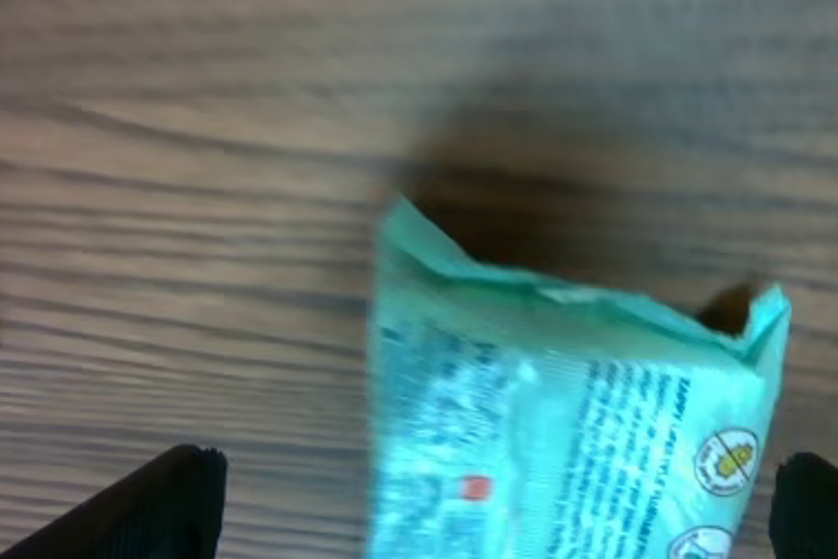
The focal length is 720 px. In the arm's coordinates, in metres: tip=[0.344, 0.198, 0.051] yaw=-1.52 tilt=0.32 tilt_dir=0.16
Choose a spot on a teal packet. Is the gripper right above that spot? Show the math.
Teal packet: at (575, 411)
Going straight down, the gripper lands at: (506, 426)
Error right in the picture ≈ 0.011 m
Error up in the picture ≈ 0.002 m
Picture right, in the arm's axes = (cos(yaw), sin(yaw)) = (cos(-1.52), sin(-1.52)) = (0.051, -0.999)
Picture up, in the arm's axes = (-sin(yaw), cos(yaw)) = (0.999, 0.051)
Move = error right * picture right + error up * picture up = 0.011 * (0.051, -0.999) + 0.002 * (0.999, 0.051) = (0.003, -0.011) m
Target = tip + move = (0.344, 0.198) + (0.003, -0.011) = (0.347, 0.187) m
Distance to move = sqrt(0.003^2 + (-0.011)^2) = 0.011 m
Lined up (within 0.02 m)? 0.011 < 0.02, so yes
